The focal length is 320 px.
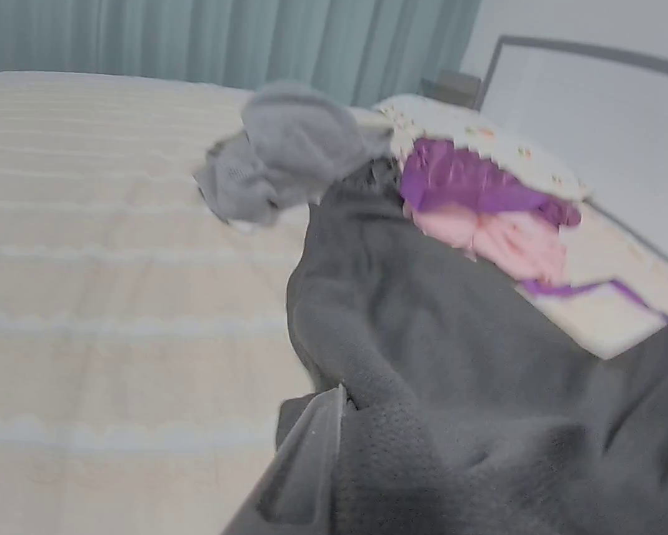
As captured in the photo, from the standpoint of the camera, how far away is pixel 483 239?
0.362 meters

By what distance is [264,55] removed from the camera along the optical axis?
3.968 ft

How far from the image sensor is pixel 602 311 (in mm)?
327

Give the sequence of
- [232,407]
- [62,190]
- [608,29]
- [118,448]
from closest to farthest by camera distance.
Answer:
[118,448], [232,407], [62,190], [608,29]

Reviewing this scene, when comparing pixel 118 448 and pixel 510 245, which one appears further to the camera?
pixel 510 245

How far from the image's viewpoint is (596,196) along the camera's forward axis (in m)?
0.699

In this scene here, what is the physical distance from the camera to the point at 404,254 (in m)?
0.272

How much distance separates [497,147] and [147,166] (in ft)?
2.305

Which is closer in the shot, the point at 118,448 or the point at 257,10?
the point at 118,448

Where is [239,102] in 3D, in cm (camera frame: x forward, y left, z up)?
(81.0, 26.7, 45.1)

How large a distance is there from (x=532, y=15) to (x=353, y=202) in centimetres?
126.8

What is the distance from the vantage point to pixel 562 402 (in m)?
0.185

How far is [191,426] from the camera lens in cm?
15.9

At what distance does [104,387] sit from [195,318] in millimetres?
75

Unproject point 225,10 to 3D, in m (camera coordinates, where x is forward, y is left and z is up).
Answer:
(1.065, 0.471, 1.047)

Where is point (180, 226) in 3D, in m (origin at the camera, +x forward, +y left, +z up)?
(0.290, 0.146, 0.037)

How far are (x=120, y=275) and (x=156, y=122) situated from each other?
0.433 m

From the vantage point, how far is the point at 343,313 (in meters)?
0.204

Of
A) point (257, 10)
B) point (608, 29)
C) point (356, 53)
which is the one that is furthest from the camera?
point (356, 53)

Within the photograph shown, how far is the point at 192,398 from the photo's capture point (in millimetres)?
172

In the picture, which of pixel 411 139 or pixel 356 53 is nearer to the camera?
pixel 411 139

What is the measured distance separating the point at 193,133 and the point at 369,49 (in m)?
1.159

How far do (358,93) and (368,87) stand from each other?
0.202 feet
